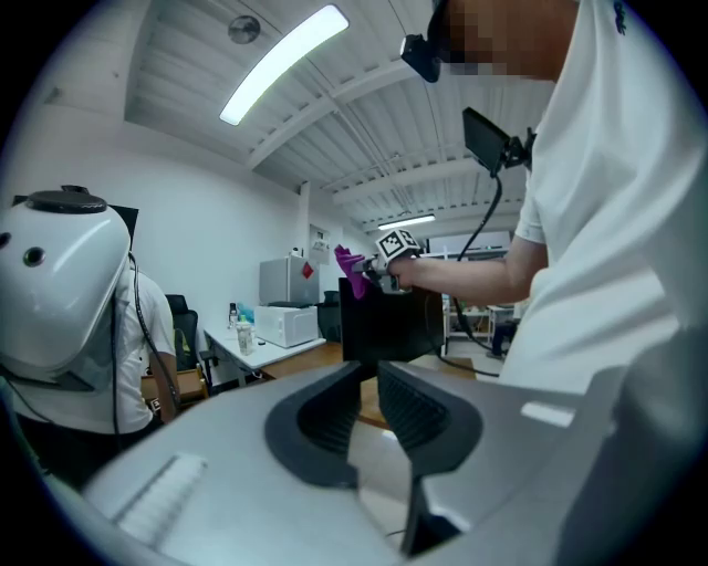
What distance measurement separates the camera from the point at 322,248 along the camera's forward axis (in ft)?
8.221

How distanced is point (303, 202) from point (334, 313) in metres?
1.729

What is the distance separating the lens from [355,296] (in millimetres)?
516

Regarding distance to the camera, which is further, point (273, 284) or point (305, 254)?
point (305, 254)

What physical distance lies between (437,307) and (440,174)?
78.63 inches

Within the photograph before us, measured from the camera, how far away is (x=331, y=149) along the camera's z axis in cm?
170.1

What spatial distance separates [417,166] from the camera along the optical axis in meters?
1.982

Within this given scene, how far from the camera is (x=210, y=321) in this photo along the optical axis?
130.2 centimetres

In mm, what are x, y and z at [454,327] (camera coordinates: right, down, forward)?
(1842, 888, 2907)

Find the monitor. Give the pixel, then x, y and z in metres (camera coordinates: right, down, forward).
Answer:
[382,323], at (0.084, 0.148, 0.578)

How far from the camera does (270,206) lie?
192.2 cm

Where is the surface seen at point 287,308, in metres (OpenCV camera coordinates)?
(-0.481, 0.184, 1.068)

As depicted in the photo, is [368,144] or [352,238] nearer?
[368,144]

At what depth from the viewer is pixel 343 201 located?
2.645m

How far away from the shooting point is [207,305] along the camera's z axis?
4.220 ft

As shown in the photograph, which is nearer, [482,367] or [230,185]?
[230,185]

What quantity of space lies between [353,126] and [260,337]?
2.140m

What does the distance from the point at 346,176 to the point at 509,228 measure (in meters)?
3.350
